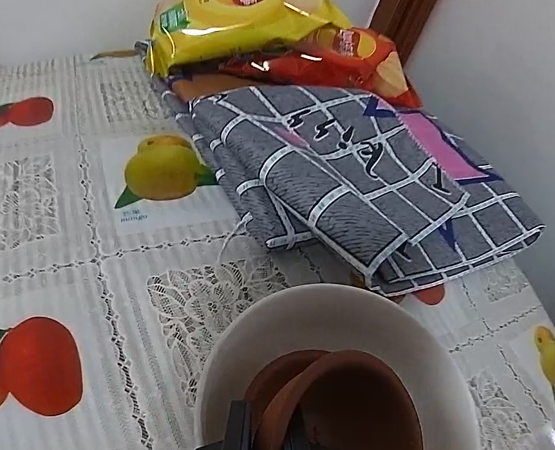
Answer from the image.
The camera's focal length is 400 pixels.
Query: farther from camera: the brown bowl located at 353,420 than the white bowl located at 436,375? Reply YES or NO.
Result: NO
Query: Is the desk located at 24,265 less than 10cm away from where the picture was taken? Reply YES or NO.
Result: NO
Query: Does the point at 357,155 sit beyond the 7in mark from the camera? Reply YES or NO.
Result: YES
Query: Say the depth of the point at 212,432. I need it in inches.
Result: 4.6in
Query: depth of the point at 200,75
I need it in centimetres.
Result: 36.4cm
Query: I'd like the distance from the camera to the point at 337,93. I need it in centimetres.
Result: 32.1cm
